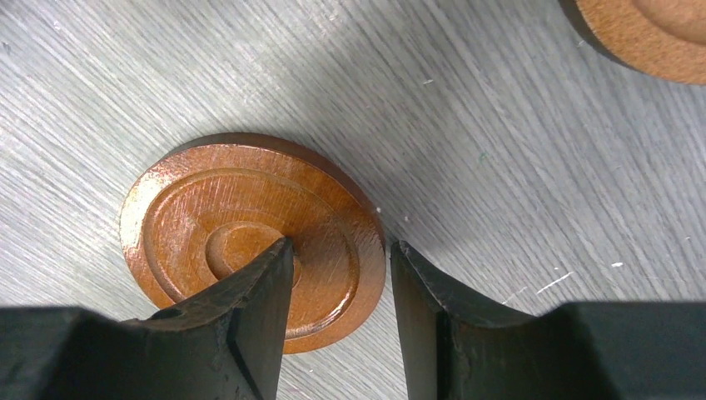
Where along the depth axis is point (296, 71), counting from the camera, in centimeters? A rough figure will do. I'd say 12 cm.
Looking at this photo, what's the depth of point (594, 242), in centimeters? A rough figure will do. It's 14 cm away.
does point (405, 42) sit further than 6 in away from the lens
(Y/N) N.
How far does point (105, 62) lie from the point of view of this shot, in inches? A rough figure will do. About 5 in from the camera.
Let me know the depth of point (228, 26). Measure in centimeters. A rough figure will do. About 11 cm.
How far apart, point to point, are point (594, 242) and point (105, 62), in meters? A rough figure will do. About 0.19 m, straight-line.
